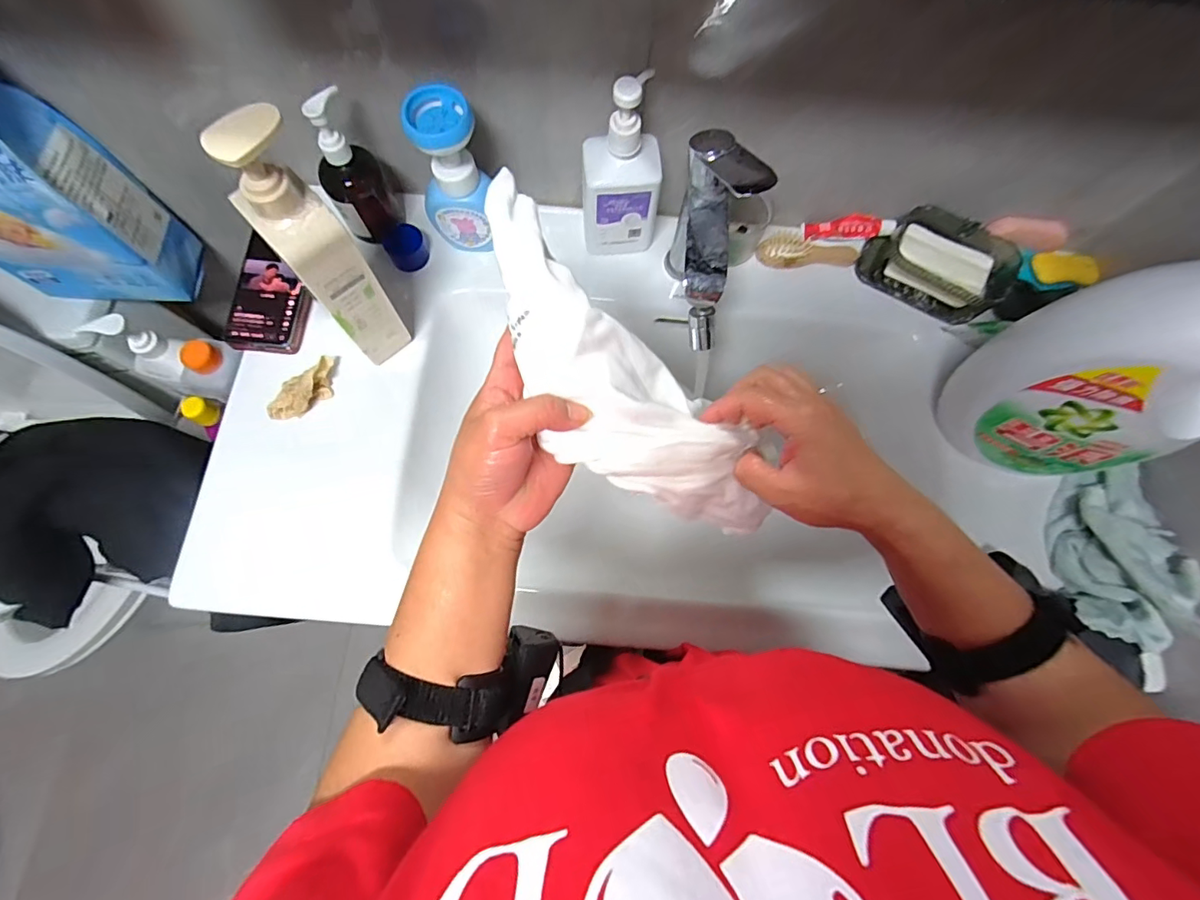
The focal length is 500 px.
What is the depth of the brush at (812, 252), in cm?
62.8
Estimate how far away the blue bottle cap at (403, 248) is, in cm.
60.7
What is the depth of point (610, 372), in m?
0.313
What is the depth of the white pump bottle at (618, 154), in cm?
53.4
